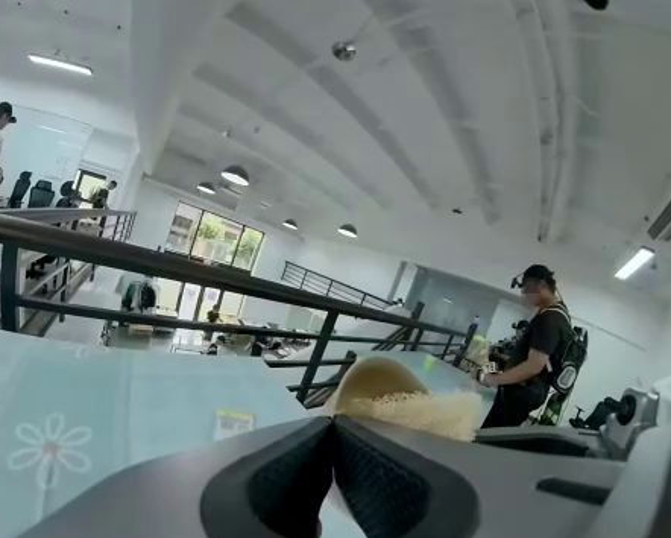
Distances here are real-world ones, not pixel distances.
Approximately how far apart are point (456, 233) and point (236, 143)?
5612 mm

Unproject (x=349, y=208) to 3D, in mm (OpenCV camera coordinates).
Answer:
(433, -1820, 6943)

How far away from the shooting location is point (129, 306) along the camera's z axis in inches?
202.25

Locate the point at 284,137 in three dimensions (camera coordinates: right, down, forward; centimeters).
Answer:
(-105.0, -281.9, 461.5)

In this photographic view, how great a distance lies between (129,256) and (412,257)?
5633mm

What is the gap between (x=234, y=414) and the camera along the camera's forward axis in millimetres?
438

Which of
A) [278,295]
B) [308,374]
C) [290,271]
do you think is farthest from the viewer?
[290,271]

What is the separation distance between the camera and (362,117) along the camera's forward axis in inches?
136.88

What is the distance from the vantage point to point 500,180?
3439mm

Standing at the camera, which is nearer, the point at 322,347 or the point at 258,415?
the point at 258,415

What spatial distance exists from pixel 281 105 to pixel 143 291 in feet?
19.067

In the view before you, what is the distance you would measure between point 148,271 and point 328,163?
5119mm

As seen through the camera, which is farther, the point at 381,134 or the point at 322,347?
the point at 381,134

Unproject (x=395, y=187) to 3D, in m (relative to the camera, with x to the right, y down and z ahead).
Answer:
(1.447, -2.004, 5.491)

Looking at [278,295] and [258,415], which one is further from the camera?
[278,295]

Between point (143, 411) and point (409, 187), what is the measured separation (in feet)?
18.882

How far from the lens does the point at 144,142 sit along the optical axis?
9.532ft

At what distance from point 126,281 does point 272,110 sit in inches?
225.43

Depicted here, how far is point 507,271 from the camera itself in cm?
432.3

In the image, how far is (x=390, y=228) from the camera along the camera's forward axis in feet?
19.944

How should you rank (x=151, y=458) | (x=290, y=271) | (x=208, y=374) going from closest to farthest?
1. (x=151, y=458)
2. (x=208, y=374)
3. (x=290, y=271)

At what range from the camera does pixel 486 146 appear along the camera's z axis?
2907 millimetres

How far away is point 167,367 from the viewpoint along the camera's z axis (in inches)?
19.75
